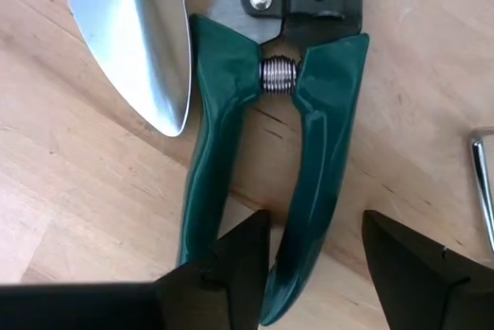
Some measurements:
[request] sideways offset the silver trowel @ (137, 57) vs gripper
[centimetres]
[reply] Looks like 5.5 centimetres to the left.
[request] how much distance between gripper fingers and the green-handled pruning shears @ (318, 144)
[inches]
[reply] 1.3 inches in a straight line.
